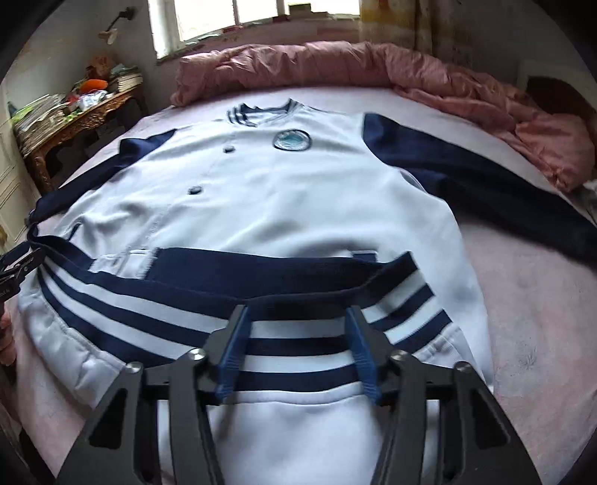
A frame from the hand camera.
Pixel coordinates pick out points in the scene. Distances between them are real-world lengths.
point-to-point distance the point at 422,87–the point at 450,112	15.3 cm
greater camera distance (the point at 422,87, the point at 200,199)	The point at 422,87
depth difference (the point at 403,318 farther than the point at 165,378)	5.7 cm
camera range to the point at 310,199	21.4 cm
